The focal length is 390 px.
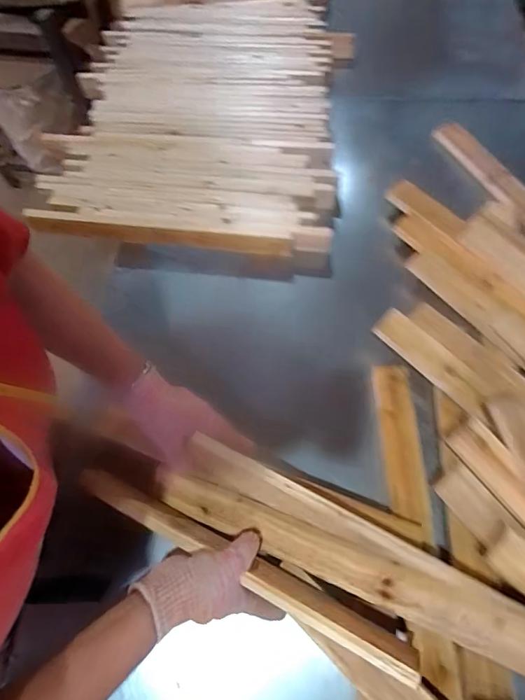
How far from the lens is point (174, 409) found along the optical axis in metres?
0.516

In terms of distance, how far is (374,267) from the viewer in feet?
2.364

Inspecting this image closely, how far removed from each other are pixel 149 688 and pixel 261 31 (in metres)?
1.397

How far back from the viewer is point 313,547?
0.467 metres

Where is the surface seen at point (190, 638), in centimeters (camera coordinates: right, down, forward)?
(-9.3, 37.6, 51.2)

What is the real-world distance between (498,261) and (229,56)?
2.658 ft

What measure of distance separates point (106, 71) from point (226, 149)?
0.429 m

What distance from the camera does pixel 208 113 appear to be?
88.8 cm

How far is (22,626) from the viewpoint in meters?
0.520

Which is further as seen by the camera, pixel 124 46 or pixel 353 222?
pixel 124 46

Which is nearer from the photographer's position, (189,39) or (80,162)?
(80,162)

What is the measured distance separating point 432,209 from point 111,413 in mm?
666

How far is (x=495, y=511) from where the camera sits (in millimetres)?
483

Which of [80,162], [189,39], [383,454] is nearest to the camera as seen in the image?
[383,454]

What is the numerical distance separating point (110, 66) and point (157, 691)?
1.256m

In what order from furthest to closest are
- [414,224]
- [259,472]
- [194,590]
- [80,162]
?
1. [80,162]
2. [414,224]
3. [259,472]
4. [194,590]

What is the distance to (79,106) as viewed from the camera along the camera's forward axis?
1.506m

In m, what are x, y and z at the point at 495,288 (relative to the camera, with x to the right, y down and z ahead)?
(0.387, -0.101, 0.652)

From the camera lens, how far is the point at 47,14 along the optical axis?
125.0 centimetres

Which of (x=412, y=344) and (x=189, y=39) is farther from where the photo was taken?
(x=189, y=39)

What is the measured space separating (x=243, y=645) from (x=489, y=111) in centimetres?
117.9

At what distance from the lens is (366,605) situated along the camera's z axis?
0.485 metres

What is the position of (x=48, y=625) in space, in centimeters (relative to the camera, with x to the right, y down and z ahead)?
(-28.6, 36.9, 52.7)
